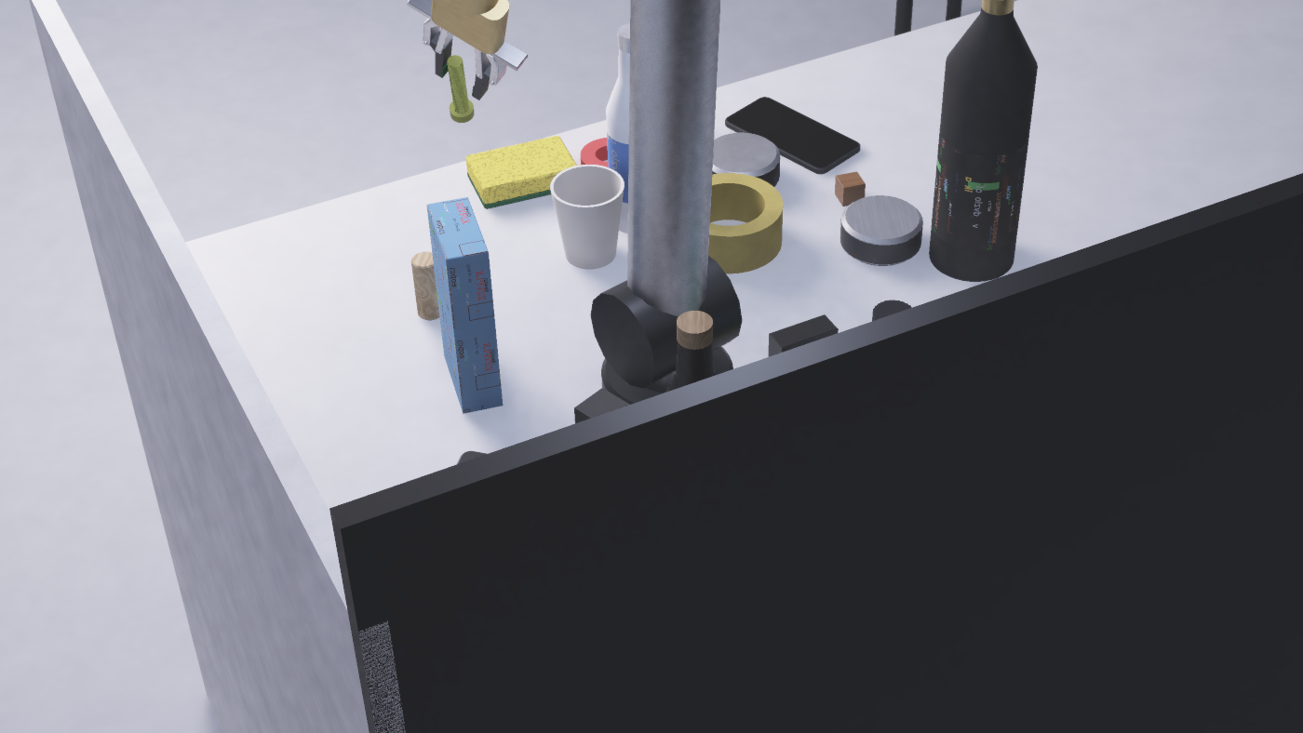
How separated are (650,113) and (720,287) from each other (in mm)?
232

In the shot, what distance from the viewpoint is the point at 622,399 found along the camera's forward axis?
6.062 feet

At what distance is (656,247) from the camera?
1737 mm

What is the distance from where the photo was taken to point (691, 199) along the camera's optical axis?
1.70 m

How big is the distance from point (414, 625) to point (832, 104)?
3.866ft

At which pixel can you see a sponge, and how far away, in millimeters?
(517, 171), 2146 millimeters

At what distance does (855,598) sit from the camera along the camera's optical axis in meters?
1.47

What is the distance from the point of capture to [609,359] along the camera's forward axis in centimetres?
185.3

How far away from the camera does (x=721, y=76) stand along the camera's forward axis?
3.64 meters

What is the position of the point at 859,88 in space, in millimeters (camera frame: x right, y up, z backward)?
(243, 325, -2308)

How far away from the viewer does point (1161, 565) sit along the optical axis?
163.7cm

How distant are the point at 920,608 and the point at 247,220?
2.06 m

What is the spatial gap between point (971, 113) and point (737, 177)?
0.962ft

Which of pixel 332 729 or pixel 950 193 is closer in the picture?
pixel 332 729

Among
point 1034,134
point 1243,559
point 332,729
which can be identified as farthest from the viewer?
point 1034,134

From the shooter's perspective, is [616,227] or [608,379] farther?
[616,227]

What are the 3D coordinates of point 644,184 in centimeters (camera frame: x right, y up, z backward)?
(-0.6, 15.6, -169.7)

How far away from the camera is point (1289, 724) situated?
1915mm
